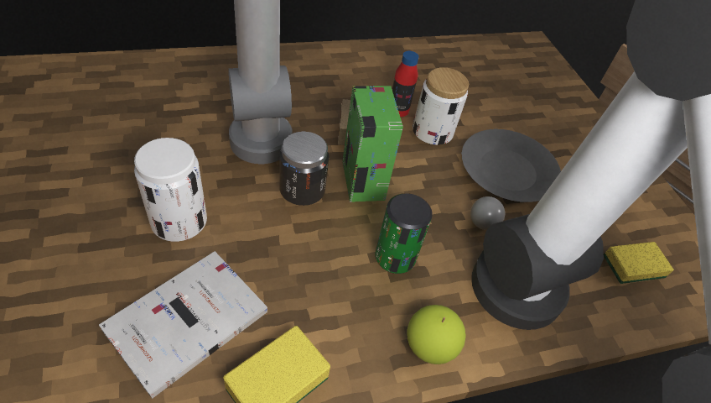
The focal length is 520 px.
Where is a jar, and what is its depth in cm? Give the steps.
Position in the image: (440, 106)
Edge pixels: (427, 143), (452, 68)
Size in the image = √((452 - 427)² + (143 - 68)²) = 79 px
Physical size ≈ 14.3 cm
Depth = focal length × physical size / size in the image = 520 × 14.3 / 79 = 94.1 cm
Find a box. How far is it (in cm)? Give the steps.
Position in the image: (371, 142)
Edge pixels: (364, 201), (380, 85)
Size in the image = √((380 - 364)² + (201 - 85)²) = 117 px
Physical size ≈ 19.5 cm
Depth = focal length × physical size / size in the image = 520 × 19.5 / 117 = 86.7 cm
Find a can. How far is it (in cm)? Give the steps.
Position in the image: (402, 232)
Edge pixels: (381, 226), (423, 240)
Size in the image = √((423 - 381)² + (240 - 226)²) = 44 px
Physical size ≈ 6.2 cm
Depth = focal length × physical size / size in the image = 520 × 6.2 / 44 = 73.3 cm
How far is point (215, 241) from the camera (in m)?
0.82
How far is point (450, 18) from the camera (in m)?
2.80
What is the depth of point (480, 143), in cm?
101.6
